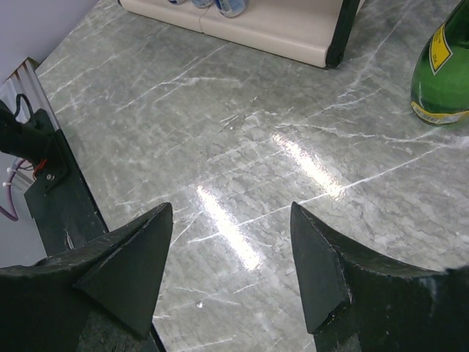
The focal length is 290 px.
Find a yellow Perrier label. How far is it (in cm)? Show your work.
Location: (440, 53)
Edges: (429, 51), (448, 46)
Size in the image = sqrt((448 - 429)^2 + (51 - 46)^2) = 20 px
Actual size: about 1.5 cm
Depth = focal length * actual size / size in the image = 290 * 1.5 / 20 = 21.8 cm
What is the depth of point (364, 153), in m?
0.343
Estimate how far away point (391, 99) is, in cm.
34.8
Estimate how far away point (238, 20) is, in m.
0.444
